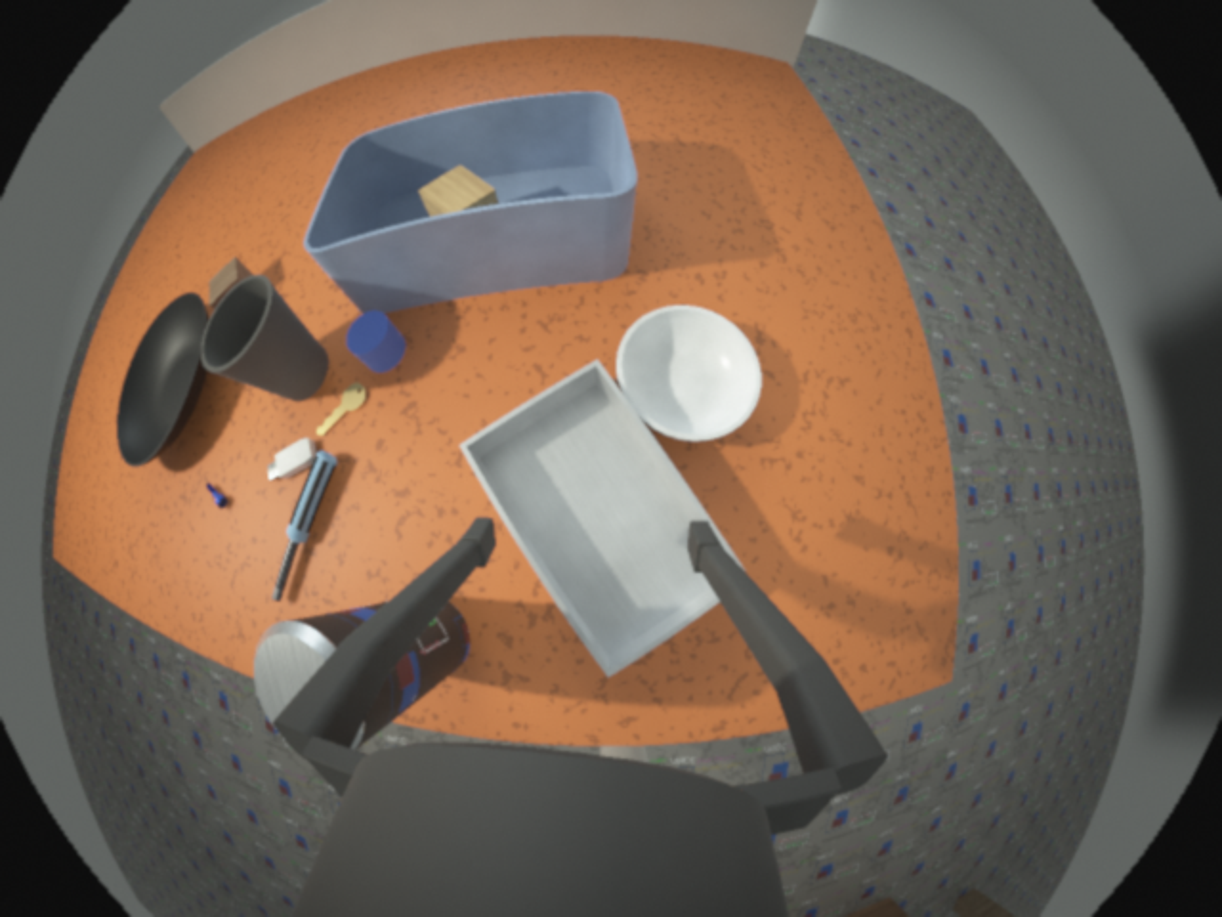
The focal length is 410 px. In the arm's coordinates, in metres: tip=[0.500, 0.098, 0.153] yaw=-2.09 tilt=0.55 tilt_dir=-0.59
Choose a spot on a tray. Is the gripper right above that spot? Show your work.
Tray: pixel (596, 514)
Spot straight below the gripper: (592, 539)
Gap right in the image ≈ 0.002 m
Gap up in the image ≈ 0.015 m
Image right, in the arm's axes = (cos(yaw), sin(yaw)) = (cos(-2.09), sin(-2.09)) = (-0.496, -0.868)
Image up, in the arm's axes = (-sin(yaw), cos(yaw)) = (0.868, -0.496)
Move = gap right · image right + gap up · image up = 0.002 · (-0.496, -0.868) + 0.015 · (0.868, -0.496) = (0.012, -0.009) m
Goal = tip + move = (0.500, 0.098) + (0.012, -0.009) = (0.512, 0.089) m
Distance to move = √(0.012² + (-0.009)²) = 0.015 m
Lined up (within 0.02 m)? 0.015 < 0.02, so yes
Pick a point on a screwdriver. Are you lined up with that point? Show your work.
Screwdriver: pixel (304, 514)
Spot straight below the gripper: (592, 539)
Gap right in the image ≈ -0.195 m
Gap up in the image ≈ 0.003 m
Image right, in the arm's axes = (cos(yaw), sin(yaw)) = (cos(-2.09), sin(-2.09)) = (-0.496, -0.868)
Image up, in the arm's axes = (-sin(yaw), cos(yaw)) = (0.868, -0.496)
Move = gap right · image right + gap up · image up = -0.195 · (-0.496, -0.868) + 0.003 · (0.868, -0.496) = (0.099, 0.168) m
Goal = tip + move = (0.500, 0.098) + (0.099, 0.168) = (0.599, 0.266) m
Distance to move = √(0.099² + 0.168²) = 0.195 m
Lined up (within 0.02 m)? 0.195 ≥ 0.02, so no
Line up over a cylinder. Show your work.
Cylinder: pixel (375, 341)
Spot straight below the gripper: (592, 539)
Gap right in the image ≈ -0.147 m
Gap up in the image ≈ 0.119 m
Image right, in the arm's axes = (cos(yaw), sin(yaw)) = (cos(-2.09), sin(-2.09)) = (-0.496, -0.868)
Image up, in the arm's axes = (-sin(yaw), cos(yaw)) = (0.868, -0.496)
Move = gap right · image right + gap up · image up = -0.147 · (-0.496, -0.868) + 0.119 · (0.868, -0.496) = (0.176, 0.069) m
Goal = tip + move = (0.500, 0.098) + (0.176, 0.069) = (0.676, 0.167) m
Distance to move = √(0.176² + 0.069²) = 0.189 m
Lined up before moving (within 0.02 m)? 0.189 ≥ 0.02, so no
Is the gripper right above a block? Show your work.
Block: pixel (457, 193)
Spot straight below the gripper: (592, 539)
Gap right in the image ≈ -0.101 m
Gap up in the image ≈ 0.221 m
Image right, in the arm's axes = (cos(yaw), sin(yaw)) = (cos(-2.09), sin(-2.09)) = (-0.496, -0.868)
Image up, in the arm's axes = (-sin(yaw), cos(yaw)) = (0.868, -0.496)
Move = gap right · image right + gap up · image up = -0.101 · (-0.496, -0.868) + 0.221 · (0.868, -0.496) = (0.242, -0.022) m
Goal = tip + move = (0.500, 0.098) + (0.242, -0.022) = (0.742, 0.076) m
Distance to move = √(0.242² + (-0.022)²) = 0.243 m
Lined up (within 0.02 m)? 0.243 ≥ 0.02, so no
